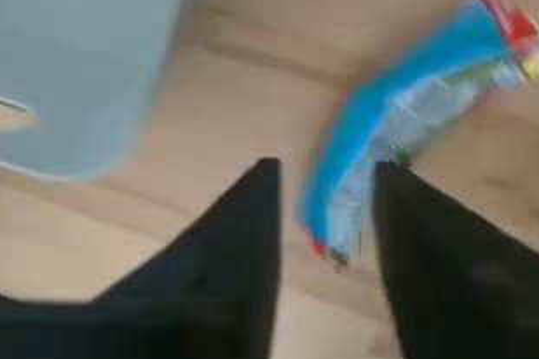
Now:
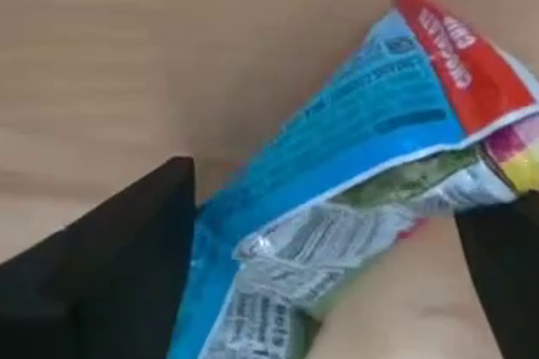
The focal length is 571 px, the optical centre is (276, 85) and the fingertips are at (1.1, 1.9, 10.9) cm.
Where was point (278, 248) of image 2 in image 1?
[407, 103]
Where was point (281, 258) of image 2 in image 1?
[407, 109]
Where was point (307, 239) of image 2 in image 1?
[422, 101]
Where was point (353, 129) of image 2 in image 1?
[452, 43]
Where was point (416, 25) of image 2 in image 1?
out of view
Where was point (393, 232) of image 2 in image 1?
[466, 102]
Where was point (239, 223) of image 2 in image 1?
[389, 86]
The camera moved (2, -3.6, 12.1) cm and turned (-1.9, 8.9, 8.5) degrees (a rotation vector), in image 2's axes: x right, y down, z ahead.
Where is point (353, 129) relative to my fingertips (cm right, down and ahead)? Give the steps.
Same point in image 1: (452, 43)
Lens distortion: small
With the camera's turn undone = (452, 43) rotated by (1.9, -8.9, -8.5) degrees = (350, 7)
Shift in y = 7 - 129 = -122 px
Pixels from centre = 7 - 85 = -78 px
Depth = (focal length * move down - pixels from centre * move ahead) / shift = (571 * (-3.6) - (-78) * 12.1) / (-122) = (-2055.6 - (-943.8)) / (-122) = -1111.8 / (-122) = 9.1 cm
Right of the camera = (x - centre x) * depth / focal length = (353 - 276) * 9.1 / 571 = 1.2 cm
Down from the camera = (y - centre y) * depth / focal length = (129 - 85) * 9.1 / 571 = 0.7 cm
From the fingertips = (right, down, depth) - fingertips = (1.2, 0.7, 9.1) - (1.1, 1.9, 10.9) = (0.1, -1.2, -1.8) cm
Between the fingers? maybe
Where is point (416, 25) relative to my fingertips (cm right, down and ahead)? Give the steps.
Same point in image 1: out of view, so can't triangulate
Depth by eye: about 9.8 cm
Right of the camera = (x - centre x) * depth / focal length = (416 - 276) * 9.8 / 571 = 2.4 cm
Down from the camera = (y - centre y) * depth / focal length = (25 - 85) * 9.8 / 571 = -1.0 cm
From the fingertips = (right, down, depth) - fingertips = (2.4, -1.0, 9.8) - (1.1, 1.9, 10.9) = (1.3, -2.9, -1.1) cm
Between the fingers? no
